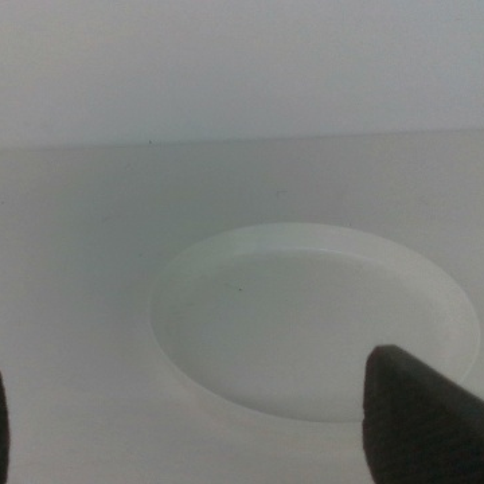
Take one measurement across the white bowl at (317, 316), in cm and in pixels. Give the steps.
Real size ≈ 18.9 cm
Opposite edges: (152, 300), (477, 345)
Size in the image = √((477 − 152)² + (345 − 300)²) = 328 px
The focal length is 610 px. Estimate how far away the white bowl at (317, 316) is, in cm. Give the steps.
Distance from the camera = focal length × real size / size in the image = 610 × 18.9 / 328 = 35.1 cm
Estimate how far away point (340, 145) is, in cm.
62.4
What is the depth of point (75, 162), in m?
0.623
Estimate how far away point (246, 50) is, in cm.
58.6
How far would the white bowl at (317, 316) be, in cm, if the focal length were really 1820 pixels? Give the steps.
Distance from the camera = focal length × real size / size in the image = 1820 × 18.9 / 328 = 104.9 cm
